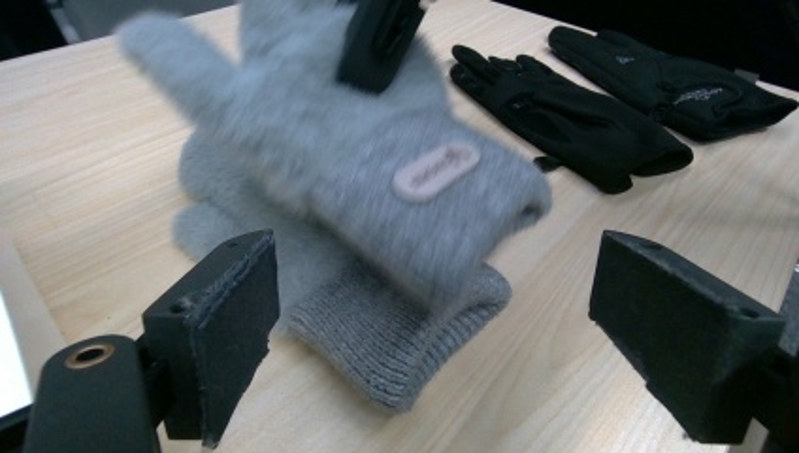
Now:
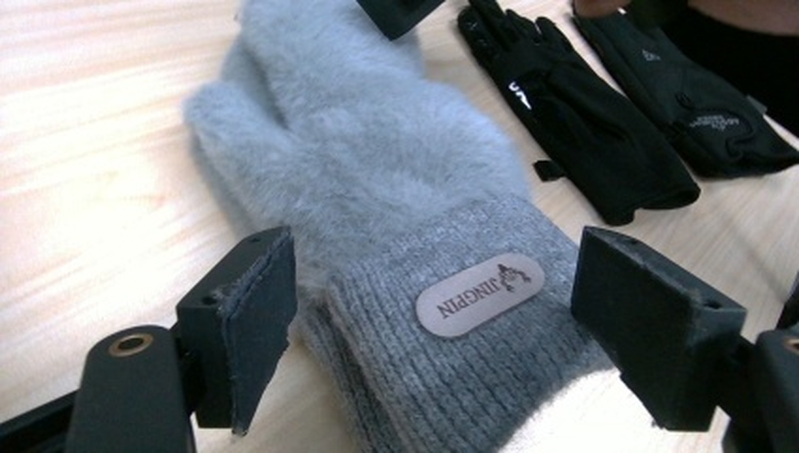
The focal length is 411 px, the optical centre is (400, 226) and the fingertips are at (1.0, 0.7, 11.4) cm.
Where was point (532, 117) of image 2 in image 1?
[523, 127]
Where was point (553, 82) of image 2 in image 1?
[537, 98]
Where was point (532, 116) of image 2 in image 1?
[523, 126]
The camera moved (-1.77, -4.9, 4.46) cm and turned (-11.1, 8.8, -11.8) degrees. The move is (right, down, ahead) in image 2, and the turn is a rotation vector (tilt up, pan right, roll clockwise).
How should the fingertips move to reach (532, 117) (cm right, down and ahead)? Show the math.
In image 1: (523, 127)
Lens distortion: small
Corrected for the turn = (523, 127) rotated by (11.1, -8.8, 11.8) degrees = (488, 66)
Shift in y = 66 - 117 = -51 px
Pixels from centre = 66 - 226 = -160 px
Depth = (focal length * move down - pixels from centre * move ahead) / shift = (411 * (-4.9) - (-160) * 4.46) / (-51) = (-2013.9 - (-713.6)) / (-51) = -1300.3 / (-51) = 25.5 cm
Right of the camera = (x - centre x) * depth / focal length = (532 - 400) * 25.5 / 411 = 8.2 cm
Down from the camera = (y - centre y) * depth / focal length = (117 - 226) * 25.5 / 411 = -6.8 cm
From the fingertips = (right, down, depth) - fingertips = (8.2, -6.8, 25.5) - (1.0, 0.7, 11.4) = (7.2, -7.5, 14.1) cm
Is that point where the fingertips would close? no
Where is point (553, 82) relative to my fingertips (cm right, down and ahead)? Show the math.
In image 1: (537, 98)
Lens distortion: small
Corrected for the turn = (537, 98) rotated by (11.1, -8.8, 11.8) degrees = (509, 39)
Shift in x = 509 - 553 = -44 px
Pixels from centre = 509 - 400 = 109 px
Depth = (focal length * move right - pixels from centre * move ahead) / shift = (411 * (-1.77) - 109 * 4.46) / (-44) = (-727.47 - 486.14) / (-44) = -1213.61 / (-44) = 27.6 cm
Right of the camera = (x - centre x) * depth / focal length = (553 - 400) * 27.6 / 411 = 10.3 cm
Down from the camera = (y - centre y) * depth / focal length = (82 - 226) * 27.6 / 411 = -9.7 cm
From the fingertips = (right, down, depth) - fingertips = (10.3, -9.7, 27.6) - (1.0, 0.7, 11.4) = (9.3, -10.4, 16.2) cm
Is that point where the fingertips would close? no
